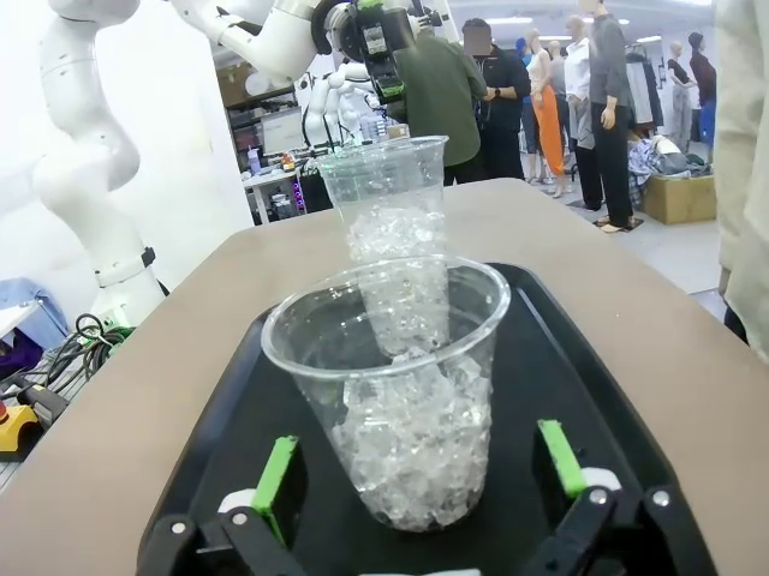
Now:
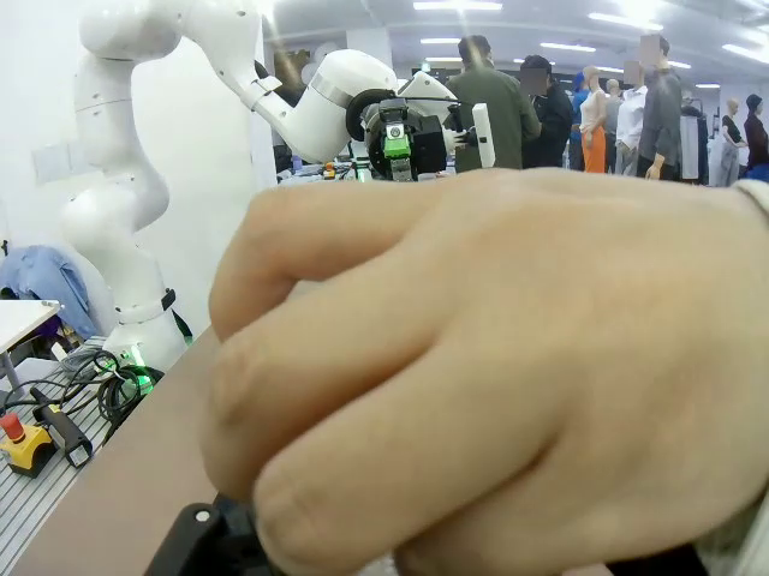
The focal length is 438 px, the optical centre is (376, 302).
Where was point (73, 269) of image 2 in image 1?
[48, 295]
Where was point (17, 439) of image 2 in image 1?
[1, 419]
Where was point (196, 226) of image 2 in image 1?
[165, 226]
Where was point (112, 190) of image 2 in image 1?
[83, 146]
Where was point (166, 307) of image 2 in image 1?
[147, 264]
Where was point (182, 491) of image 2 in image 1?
[182, 383]
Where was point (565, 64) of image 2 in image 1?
[505, 39]
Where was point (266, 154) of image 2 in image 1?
[223, 143]
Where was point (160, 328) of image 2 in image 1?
[142, 286]
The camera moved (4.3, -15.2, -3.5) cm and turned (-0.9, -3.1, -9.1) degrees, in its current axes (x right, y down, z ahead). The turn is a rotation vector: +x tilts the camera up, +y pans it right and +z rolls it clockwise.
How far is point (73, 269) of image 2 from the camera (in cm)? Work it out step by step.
Match in image 1: (48, 295)
Lens distortion: too large to triangulate
Depth ≈ 203.1 cm
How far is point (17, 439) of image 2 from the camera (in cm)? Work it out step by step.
Match in image 1: (1, 419)
Lens distortion: too large to triangulate
Depth ≈ 52.9 cm
